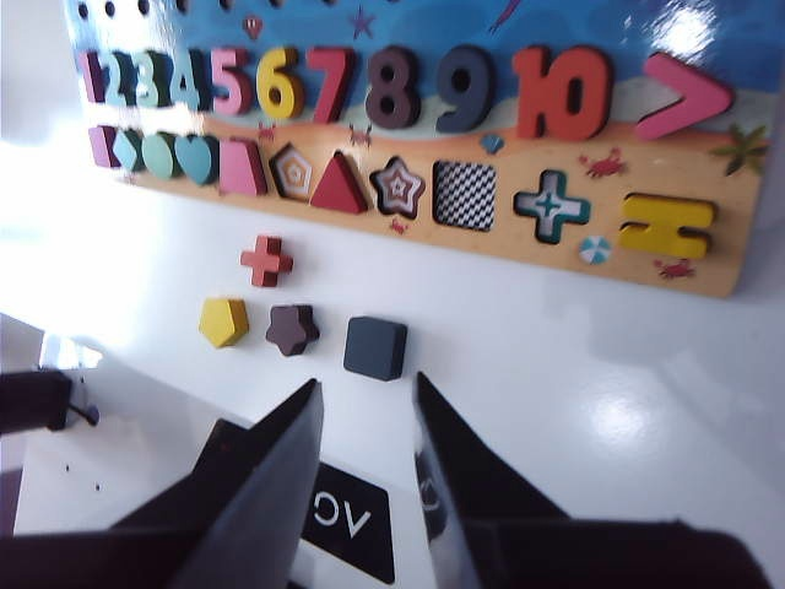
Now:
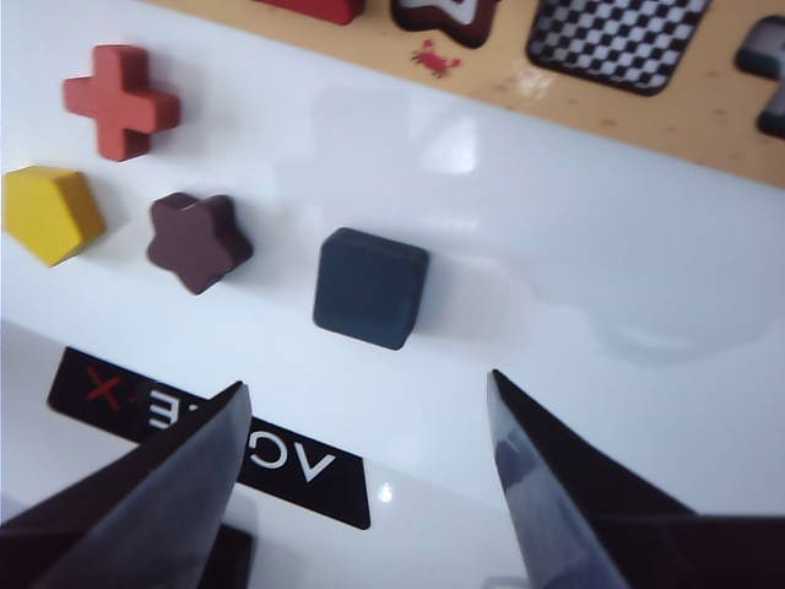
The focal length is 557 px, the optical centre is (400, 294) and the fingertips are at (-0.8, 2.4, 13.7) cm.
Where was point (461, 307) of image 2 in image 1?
[424, 357]
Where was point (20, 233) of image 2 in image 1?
[205, 331]
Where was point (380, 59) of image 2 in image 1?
[376, 229]
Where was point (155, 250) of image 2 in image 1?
[269, 333]
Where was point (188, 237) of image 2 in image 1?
[286, 324]
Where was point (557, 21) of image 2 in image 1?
[445, 206]
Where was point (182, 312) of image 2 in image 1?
[278, 372]
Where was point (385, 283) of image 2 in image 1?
[379, 338]
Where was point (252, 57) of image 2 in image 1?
[325, 236]
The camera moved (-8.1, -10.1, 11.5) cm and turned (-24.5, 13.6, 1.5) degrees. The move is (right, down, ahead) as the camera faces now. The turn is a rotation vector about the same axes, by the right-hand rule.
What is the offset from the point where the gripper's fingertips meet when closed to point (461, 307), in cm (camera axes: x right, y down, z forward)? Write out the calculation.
Same point in image 1: (424, 357)
Lens distortion: small
Without the rotation = (424, 357) rotated by (24.5, -13.6, -1.5) degrees = (285, 111)
Parallax in y = 111 - 307 = -196 px
Pixels from centre = 111 - 294 = -183 px
Depth = (focal length × move down - pixels from centre × move ahead) / parallax = (557 × (-10.1) - (-183) × 11.5) / (-196) = (-5625.7 - (-2104.5)) / (-196) = -3521.2 / (-196) = 18.0 cm
Right of the camera = (x - centre x) × depth / focal length = (461 - 400) × 18.0 / 557 = 2.0 cm
Down from the camera = (y - centre y) × depth / focal length = (307 - 294) × 18.0 / 557 = 0.4 cm
Offset = (right, down, depth) - fingertips = (2.0, 0.4, 18.0) - (-0.8, 2.4, 13.7) = (2.8, -2.0, 4.3) cm
Between the fingers? no
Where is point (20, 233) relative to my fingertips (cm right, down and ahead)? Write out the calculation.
Same point in image 1: (205, 331)
Lens distortion: small
Without the rotation = (205, 331) rotated by (24.5, -13.6, -1.5) degrees = (15, 79)
Parallax in y = 79 - 233 = -154 px
Pixels from centre = 79 - 294 = -215 px
Depth = (focal length × move down - pixels from centre × move ahead) / parallax = (557 × (-10.1) - (-215) × 11.5) / (-154) = (-5625.7 - (-2472.5)) / (-154) = -3153.2 / (-154) = 20.5 cm
Right of the camera = (x - centre x) × depth / focal length = (20 - 400) × 20.5 / 557 = -14.0 cm
Down from the camera = (y - centre y) × depth / focal length = (233 - 294) × 20.5 / 557 = -2.2 cm
Offset = (right, down, depth) - fingertips = (-14.0, -2.2, 20.5) - (-0.8, 2.4, 13.7) = (-13.2, -4.6, 6.8) cm
Between the fingers? no
